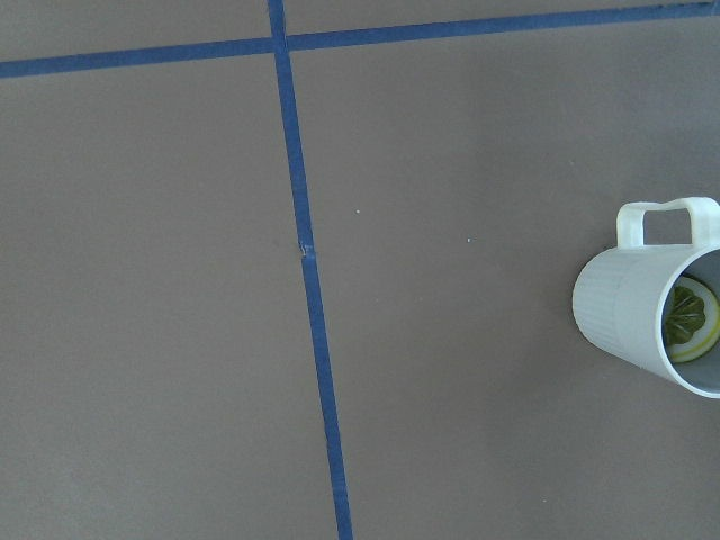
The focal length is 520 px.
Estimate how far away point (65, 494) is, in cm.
34.1
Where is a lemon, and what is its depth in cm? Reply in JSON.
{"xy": [689, 321], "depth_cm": 32.6}
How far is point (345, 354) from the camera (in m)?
0.35
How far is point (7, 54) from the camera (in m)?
0.32
